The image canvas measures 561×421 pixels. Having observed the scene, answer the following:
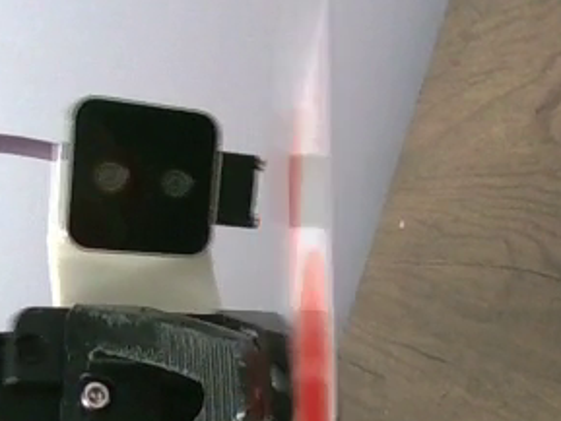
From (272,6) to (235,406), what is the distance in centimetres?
60.4

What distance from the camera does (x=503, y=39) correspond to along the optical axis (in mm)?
537

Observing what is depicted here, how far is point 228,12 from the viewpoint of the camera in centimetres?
69.1

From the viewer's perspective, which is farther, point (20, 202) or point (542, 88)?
point (20, 202)

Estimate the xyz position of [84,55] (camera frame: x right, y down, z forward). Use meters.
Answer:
(-0.163, -0.128, 0.663)

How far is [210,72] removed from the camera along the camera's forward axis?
68.8 centimetres

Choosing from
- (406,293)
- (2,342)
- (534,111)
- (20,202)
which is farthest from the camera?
(20,202)

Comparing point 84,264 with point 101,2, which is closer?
point 84,264

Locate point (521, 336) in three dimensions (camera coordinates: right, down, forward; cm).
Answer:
(12.9, 6.7, 39.4)

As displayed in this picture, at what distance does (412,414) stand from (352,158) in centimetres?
29.6

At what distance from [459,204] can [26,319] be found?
0.379 meters

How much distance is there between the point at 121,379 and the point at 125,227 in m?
0.050

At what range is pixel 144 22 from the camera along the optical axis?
0.674 meters

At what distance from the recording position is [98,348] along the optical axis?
17.8 cm

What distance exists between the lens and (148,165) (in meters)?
0.215

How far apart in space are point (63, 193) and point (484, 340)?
0.959 feet

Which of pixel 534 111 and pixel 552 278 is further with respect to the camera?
pixel 534 111

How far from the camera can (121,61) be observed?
0.670m

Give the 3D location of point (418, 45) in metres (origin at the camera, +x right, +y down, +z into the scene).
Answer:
(0.130, -0.153, 0.730)

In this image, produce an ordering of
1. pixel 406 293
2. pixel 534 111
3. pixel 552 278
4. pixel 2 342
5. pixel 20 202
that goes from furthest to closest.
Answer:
pixel 20 202, pixel 406 293, pixel 534 111, pixel 552 278, pixel 2 342

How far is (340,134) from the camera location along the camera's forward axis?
0.714 meters

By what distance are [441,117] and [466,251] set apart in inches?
5.87

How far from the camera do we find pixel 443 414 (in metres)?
0.445
